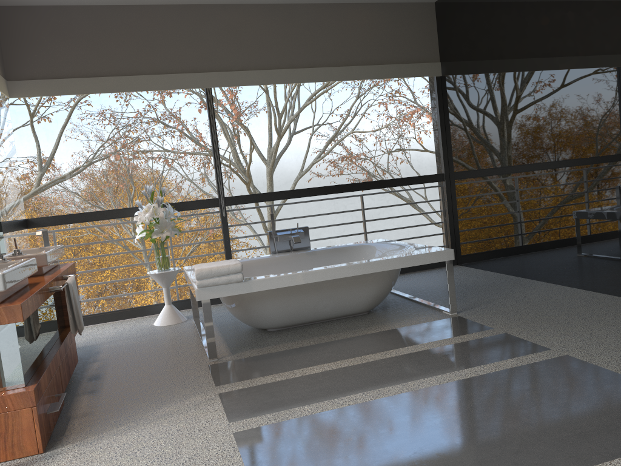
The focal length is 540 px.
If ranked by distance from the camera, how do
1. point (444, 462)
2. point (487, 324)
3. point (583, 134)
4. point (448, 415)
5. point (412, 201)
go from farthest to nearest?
point (412, 201) > point (583, 134) > point (487, 324) > point (448, 415) > point (444, 462)

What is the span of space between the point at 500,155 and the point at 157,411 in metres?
3.99

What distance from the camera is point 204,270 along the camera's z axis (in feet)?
11.7

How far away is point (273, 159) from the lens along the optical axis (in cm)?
1854

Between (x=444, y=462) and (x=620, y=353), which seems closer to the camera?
(x=444, y=462)

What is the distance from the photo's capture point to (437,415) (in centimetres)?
244

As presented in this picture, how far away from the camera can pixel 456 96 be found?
5.88 meters

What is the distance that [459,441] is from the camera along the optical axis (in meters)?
2.19

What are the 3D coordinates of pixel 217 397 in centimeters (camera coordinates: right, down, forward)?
(-51, 93, 295)

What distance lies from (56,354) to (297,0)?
4.13m

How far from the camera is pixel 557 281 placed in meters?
4.74

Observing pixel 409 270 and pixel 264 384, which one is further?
pixel 409 270

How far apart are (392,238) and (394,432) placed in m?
5.62

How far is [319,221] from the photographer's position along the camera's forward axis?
24.3ft

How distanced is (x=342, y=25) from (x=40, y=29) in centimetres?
296

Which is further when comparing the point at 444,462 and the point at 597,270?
the point at 597,270

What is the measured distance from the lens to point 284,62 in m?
5.59

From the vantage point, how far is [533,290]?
182 inches

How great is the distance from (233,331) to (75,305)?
1352mm

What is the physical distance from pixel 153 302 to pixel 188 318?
33.5 meters

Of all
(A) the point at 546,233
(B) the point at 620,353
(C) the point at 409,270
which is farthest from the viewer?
(C) the point at 409,270

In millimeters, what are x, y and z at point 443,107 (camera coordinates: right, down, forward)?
(1522, -1370, 6148)

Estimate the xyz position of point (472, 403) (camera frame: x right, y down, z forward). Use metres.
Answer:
(0.76, 0.83, 2.53)
